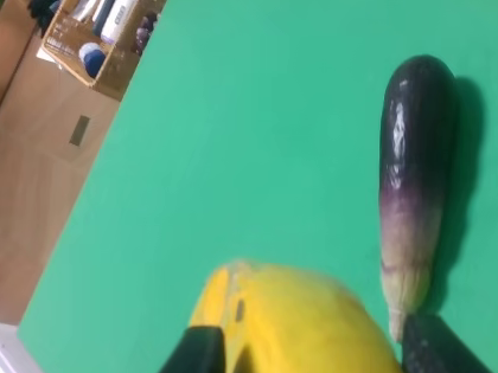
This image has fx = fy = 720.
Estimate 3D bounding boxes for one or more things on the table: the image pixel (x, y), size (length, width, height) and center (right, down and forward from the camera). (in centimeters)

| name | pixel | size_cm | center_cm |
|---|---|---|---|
| dark purple eggplant | [419, 115] | [15.6, 3.1, 4.2] | [9.3, 0.4, 40.3] |

